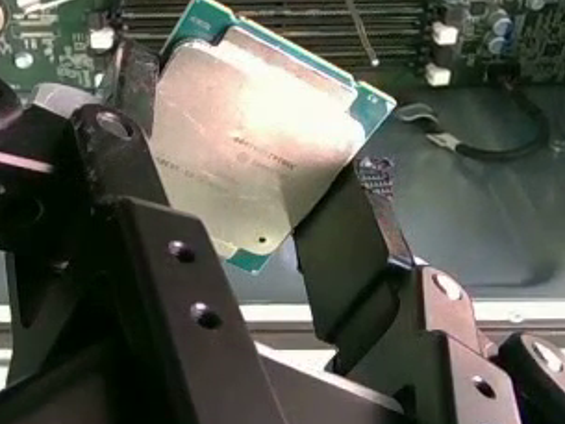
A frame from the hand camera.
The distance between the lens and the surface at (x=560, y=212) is 11 in.
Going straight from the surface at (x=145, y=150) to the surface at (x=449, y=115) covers 10 in.
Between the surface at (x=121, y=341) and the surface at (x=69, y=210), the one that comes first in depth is the surface at (x=121, y=341).
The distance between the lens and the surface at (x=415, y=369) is 4 in.
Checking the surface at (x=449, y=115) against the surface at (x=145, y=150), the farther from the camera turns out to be the surface at (x=449, y=115).
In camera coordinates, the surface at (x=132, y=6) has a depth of 12 in.
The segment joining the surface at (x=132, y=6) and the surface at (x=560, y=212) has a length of 8 in.
